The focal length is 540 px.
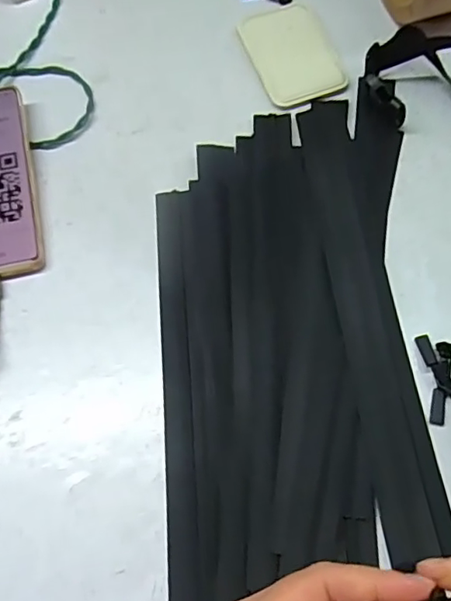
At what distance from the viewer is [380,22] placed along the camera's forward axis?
0.496 metres

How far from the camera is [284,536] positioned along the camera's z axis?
316 mm

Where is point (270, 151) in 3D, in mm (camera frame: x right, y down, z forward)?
(36, -116, 439)

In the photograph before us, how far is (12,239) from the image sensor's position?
0.417 metres

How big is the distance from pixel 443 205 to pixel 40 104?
339mm

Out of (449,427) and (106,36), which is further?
(106,36)

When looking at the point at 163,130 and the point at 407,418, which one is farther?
the point at 163,130

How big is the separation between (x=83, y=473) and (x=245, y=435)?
0.357ft

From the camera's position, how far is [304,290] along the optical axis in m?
0.382

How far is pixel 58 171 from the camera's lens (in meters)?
0.453

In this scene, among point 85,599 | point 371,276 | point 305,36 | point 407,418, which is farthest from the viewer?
point 305,36

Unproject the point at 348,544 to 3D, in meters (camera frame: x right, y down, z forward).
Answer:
(0.075, 0.150, 0.320)

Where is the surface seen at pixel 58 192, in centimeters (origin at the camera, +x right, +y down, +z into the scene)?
(-13.1, -8.4, 44.3)

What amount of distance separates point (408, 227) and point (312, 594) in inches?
11.17

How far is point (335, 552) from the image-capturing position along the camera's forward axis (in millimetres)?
315

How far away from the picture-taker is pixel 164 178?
0.443 meters

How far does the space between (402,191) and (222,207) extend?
0.460 feet

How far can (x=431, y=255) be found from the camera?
1.324 feet

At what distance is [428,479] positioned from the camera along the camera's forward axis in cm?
33.5

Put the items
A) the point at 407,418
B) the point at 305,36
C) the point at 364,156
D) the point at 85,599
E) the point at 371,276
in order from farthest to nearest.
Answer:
the point at 305,36 → the point at 364,156 → the point at 371,276 → the point at 407,418 → the point at 85,599

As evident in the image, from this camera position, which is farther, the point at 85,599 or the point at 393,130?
the point at 393,130

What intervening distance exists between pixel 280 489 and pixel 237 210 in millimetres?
205

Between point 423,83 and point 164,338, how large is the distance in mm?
310
